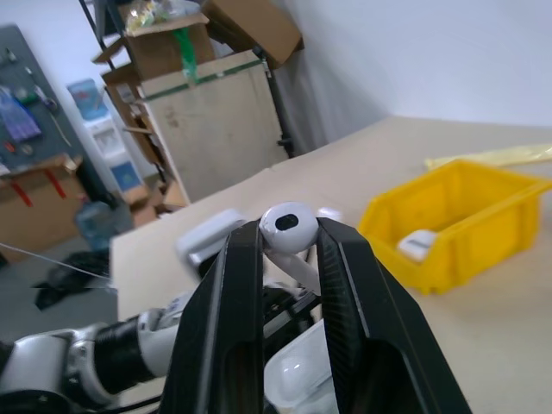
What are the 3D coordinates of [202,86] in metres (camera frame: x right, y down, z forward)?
(-0.202, -0.346, 0.991)

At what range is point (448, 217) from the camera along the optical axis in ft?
1.486

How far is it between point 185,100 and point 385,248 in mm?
803

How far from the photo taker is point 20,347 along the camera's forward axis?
27.3 cm

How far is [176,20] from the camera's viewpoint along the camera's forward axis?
875 mm

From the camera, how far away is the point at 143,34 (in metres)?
0.864

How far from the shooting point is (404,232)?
1.423 feet

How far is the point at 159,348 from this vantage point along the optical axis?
270mm

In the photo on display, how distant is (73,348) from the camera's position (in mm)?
275

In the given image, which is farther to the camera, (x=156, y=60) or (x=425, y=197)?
(x=156, y=60)

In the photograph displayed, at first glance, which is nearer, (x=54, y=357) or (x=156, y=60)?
(x=54, y=357)

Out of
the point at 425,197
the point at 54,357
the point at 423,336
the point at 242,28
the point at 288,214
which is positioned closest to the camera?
the point at 423,336

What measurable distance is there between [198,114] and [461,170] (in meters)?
0.769

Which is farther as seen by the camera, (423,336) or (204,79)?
(204,79)

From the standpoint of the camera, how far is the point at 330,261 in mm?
80

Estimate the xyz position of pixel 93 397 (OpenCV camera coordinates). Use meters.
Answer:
(-0.140, 0.151, 0.264)

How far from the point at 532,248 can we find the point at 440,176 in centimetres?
13.0

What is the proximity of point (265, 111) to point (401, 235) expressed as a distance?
754mm

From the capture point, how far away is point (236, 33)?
3.153ft

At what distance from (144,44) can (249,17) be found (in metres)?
0.302

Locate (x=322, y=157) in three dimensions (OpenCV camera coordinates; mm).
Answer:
(126, -121, 855)

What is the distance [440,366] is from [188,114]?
3.381ft

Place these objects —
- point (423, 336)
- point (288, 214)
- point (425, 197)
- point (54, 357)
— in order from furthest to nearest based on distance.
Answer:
1. point (425, 197)
2. point (54, 357)
3. point (288, 214)
4. point (423, 336)
